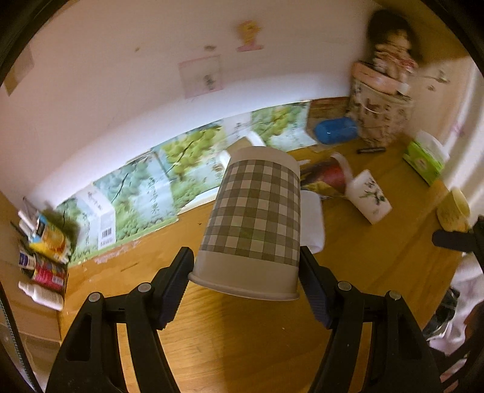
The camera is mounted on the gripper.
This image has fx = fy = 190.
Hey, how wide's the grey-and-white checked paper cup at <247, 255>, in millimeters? 50 mm
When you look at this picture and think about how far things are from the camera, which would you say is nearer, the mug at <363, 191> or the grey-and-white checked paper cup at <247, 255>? the grey-and-white checked paper cup
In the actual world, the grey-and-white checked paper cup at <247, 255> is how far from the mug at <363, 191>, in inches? 11.0 in
